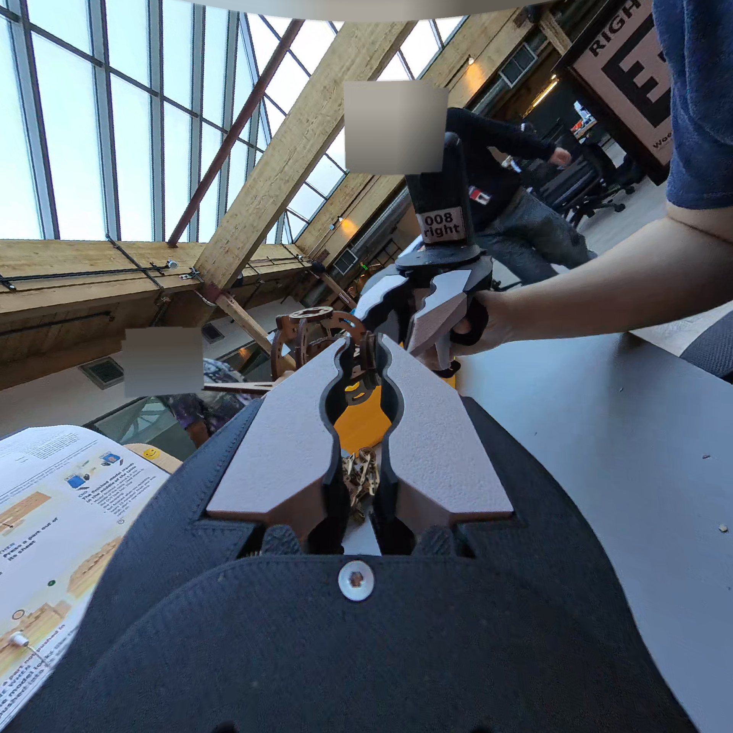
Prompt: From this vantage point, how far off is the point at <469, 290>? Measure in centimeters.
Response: 19.9 cm

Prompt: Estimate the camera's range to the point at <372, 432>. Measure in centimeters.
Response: 61.2 cm

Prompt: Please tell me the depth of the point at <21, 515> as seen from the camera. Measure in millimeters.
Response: 400 mm

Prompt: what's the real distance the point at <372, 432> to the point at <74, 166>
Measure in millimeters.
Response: 5231 mm

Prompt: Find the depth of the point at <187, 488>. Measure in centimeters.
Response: 6.9 cm

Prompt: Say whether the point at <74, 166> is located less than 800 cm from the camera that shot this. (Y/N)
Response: Y

